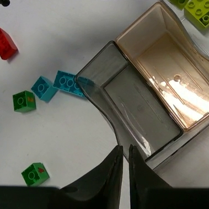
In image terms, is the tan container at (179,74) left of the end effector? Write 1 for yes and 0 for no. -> 0
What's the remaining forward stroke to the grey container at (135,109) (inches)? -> 6.2
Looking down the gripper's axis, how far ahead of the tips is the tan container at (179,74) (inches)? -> 7.5
